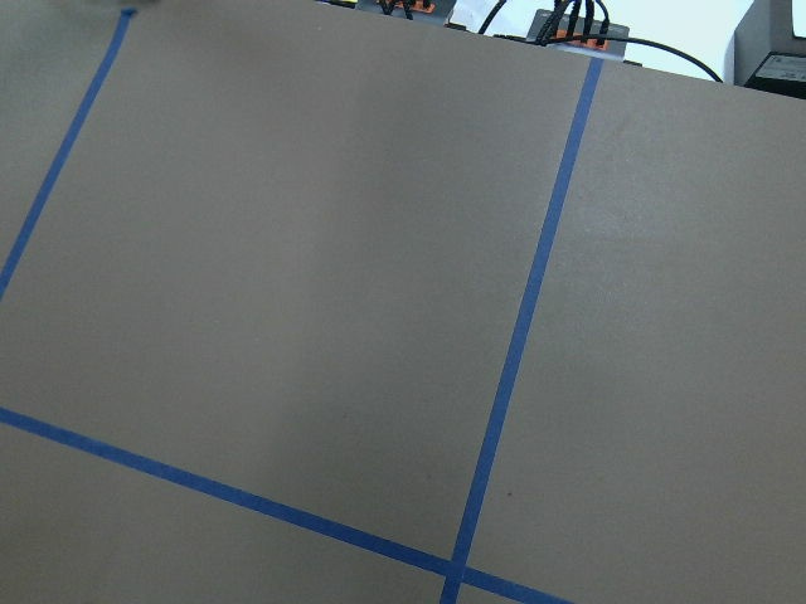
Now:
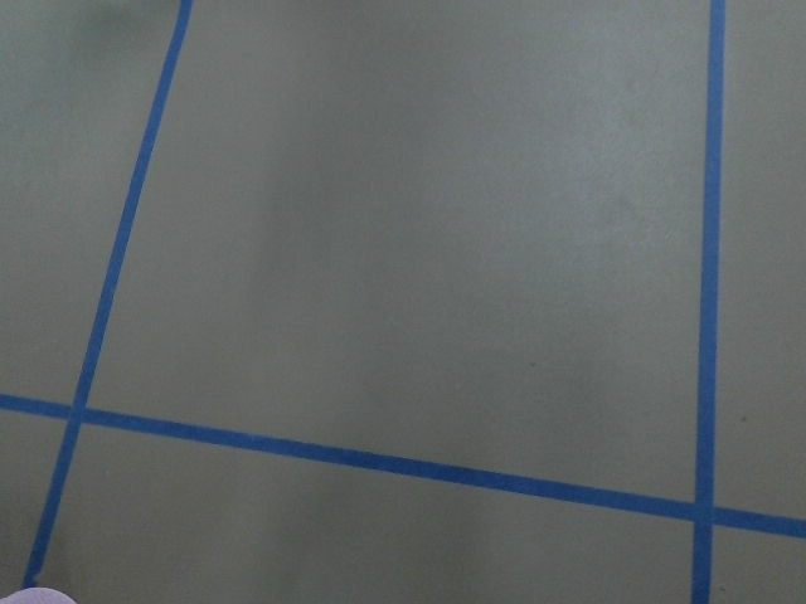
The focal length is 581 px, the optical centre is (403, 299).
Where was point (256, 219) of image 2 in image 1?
[137, 249]
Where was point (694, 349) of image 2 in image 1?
[482, 424]
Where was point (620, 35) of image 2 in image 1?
[483, 132]
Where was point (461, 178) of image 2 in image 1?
[319, 240]
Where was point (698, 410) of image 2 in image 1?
[473, 479]
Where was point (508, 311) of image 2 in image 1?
[333, 366]
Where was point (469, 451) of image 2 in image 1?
[274, 483]
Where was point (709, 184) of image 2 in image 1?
[529, 280]
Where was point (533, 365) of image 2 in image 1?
[344, 417]
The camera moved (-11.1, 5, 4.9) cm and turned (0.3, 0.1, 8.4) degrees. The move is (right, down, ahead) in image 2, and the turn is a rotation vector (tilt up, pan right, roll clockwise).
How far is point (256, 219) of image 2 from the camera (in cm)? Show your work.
Match in image 1: (137, 249)
Lens distortion: small
With the camera's turn undone = (137, 249) rotated by (-0.3, -0.1, -8.4) degrees = (132, 291)
Shift in x = 132 - 256 = -124 px
Pixels from centre = 132 - 403 = -271 px
Depth = (focal length · move right - pixels from centre · move ahead) / shift = (581 · (-11.1) - (-271) · 4.9) / (-124) = (-6449.1 - (-1327.9)) / (-124) = -5121.2 / (-124) = 41.3 cm
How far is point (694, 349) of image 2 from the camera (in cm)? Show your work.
Match in image 1: (482, 424)
Lens distortion: small
With the camera's turn undone = (482, 424) rotated by (-0.3, -0.1, -8.4) degrees = (499, 414)
Shift in x = 499 - 694 = -195 px
Pixels from centre = 499 - 403 = 96 px
Depth = (focal length · move right - pixels from centre · move ahead) / shift = (581 · (-11.1) - 96 · 4.9) / (-195) = (-6449.1 - 470.4) / (-195) = -6919.5 / (-195) = 35.5 cm
